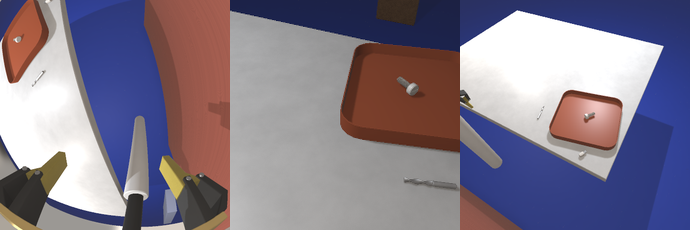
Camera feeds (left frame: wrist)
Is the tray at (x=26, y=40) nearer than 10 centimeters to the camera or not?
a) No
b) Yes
a
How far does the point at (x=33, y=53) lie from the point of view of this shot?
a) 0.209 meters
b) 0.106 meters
a
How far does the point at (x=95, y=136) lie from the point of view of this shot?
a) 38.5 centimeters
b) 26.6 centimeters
b
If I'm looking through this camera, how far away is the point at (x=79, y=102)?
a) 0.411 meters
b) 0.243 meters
b
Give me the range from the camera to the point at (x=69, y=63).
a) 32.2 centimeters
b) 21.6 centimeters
b
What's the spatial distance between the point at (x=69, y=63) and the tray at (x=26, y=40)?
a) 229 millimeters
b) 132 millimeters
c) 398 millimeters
a
